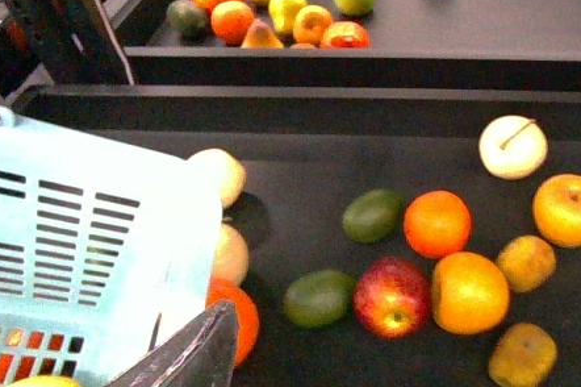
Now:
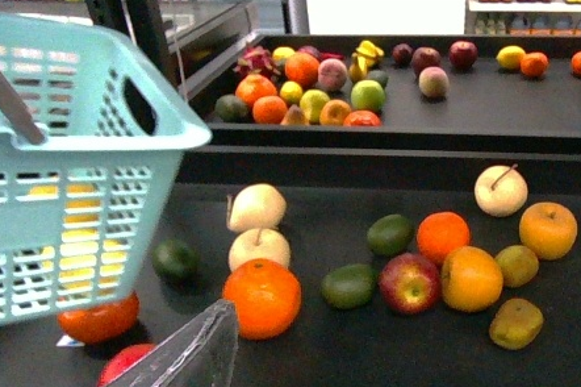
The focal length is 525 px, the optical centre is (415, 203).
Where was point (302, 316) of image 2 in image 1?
[265, 339]
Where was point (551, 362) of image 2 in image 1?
out of view
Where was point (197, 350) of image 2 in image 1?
on the gripper
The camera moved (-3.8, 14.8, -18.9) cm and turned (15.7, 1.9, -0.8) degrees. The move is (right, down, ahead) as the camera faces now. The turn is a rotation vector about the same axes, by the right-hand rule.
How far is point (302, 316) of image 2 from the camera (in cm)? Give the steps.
Match in image 1: (265, 339)
Lens distortion: small
Without the rotation = (265, 339) rotated by (-15.7, -1.9, 0.8) degrees = (223, 509)
Disparity in y = 509 - 316 = 193 px
Pixels from centre = 509 - 203 = 306 px
Depth = (focal length · move down - pixels from centre · move ahead) / disparity = (525 · 14.8 - 306 · (-18.9)) / 193 = (7770 - (-5783.4)) / 193 = 13553.4 / 193 = 70.2 cm
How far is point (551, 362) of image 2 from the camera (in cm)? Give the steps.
Match in image 1: out of view, so can't triangulate
Estimated depth ≈ 63.7 cm
